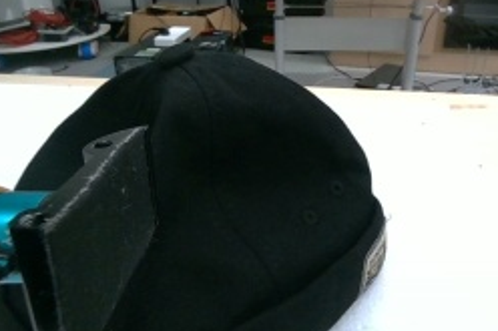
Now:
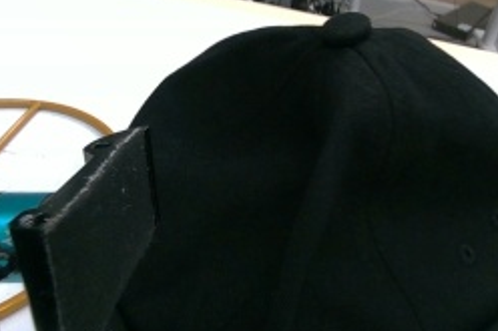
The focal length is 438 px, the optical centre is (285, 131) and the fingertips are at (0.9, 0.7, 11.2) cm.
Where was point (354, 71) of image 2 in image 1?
[177, 79]
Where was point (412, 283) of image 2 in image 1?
[259, 241]
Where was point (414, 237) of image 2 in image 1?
[260, 207]
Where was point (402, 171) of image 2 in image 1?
[232, 151]
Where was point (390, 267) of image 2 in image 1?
[239, 231]
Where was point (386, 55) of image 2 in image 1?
[204, 67]
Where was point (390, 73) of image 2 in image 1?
[205, 77]
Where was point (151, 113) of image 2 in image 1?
[41, 160]
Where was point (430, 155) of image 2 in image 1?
[253, 136]
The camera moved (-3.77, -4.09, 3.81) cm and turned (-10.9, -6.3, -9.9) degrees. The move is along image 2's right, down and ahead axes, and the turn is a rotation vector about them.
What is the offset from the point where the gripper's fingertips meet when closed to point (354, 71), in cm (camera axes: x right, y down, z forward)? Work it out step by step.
Match in image 1: (177, 79)
Lens distortion: small
Corrected for the turn = (177, 79) rotated by (10.9, 6.3, 9.9) degrees = (241, -21)
Disparity in x = 241 − 354 = -113 px
Pixels from centre = 241 − 285 = -44 px
Depth = (focal length × move right − pixels from centre × move ahead) / disparity = (438 × (-3.77) − (-44) × 3.81) / (-113) = (-1651.26 − (-167.64)) / (-113) = -1483.62 / (-113) = 13.1 cm
Right of the camera = (x − centre x) × depth / focal length = (354 − 285) × 13.1 / 438 = 2.1 cm
Down from the camera = (y − centre y) × depth / focal length = (71 − 131) × 13.1 / 438 = -1.8 cm
Offset = (right, down, depth) − fingertips = (2.1, -1.8, 13.1) − (0.9, 0.7, 11.2) = (1.2, -2.5, 1.9) cm
If I closed now, would that point be between the fingertips? no
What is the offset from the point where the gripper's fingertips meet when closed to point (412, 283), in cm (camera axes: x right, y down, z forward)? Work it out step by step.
Match in image 1: (259, 241)
Lens distortion: small
Corrected for the turn = (259, 241) rotated by (10.9, 6.3, 9.9) degrees = (296, 154)
Disparity in y = 154 − 283 = -129 px
Pixels from centre = 154 − 131 = 23 px
Depth = (focal length × move down − pixels from centre × move ahead) / disparity = (438 × (-4.09) − 23 × 3.81) / (-129) = (-1791.42 − 87.63) / (-129) = -1879.05 / (-129) = 14.6 cm
Right of the camera = (x − centre x) × depth / focal length = (412 − 285) × 14.6 / 438 = 4.2 cm
Down from the camera = (y − centre y) × depth / focal length = (283 − 131) × 14.6 / 438 = 5.1 cm
Offset = (right, down, depth) − fingertips = (4.2, 5.1, 14.6) − (0.9, 0.7, 11.2) = (3.3, 4.4, 3.4) cm
If I closed now, would that point be between the fingertips? no
